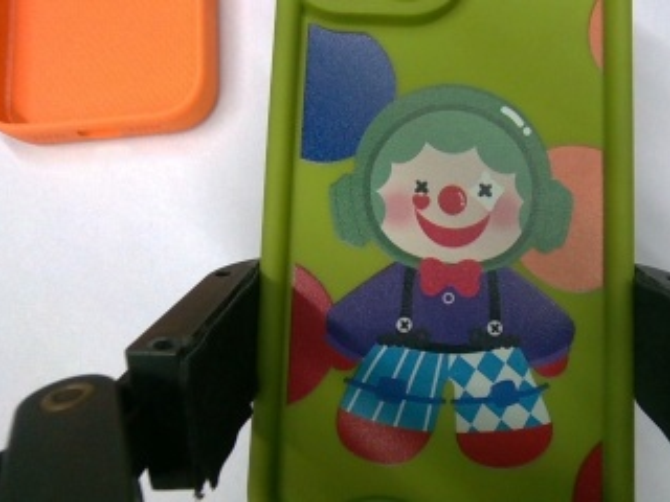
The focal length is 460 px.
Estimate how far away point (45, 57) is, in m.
0.16
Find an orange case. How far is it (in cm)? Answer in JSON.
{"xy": [97, 67], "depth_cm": 15.5}
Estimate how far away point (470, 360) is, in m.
0.08
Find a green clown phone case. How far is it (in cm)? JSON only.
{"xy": [447, 264], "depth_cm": 7.9}
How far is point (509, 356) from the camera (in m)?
0.08
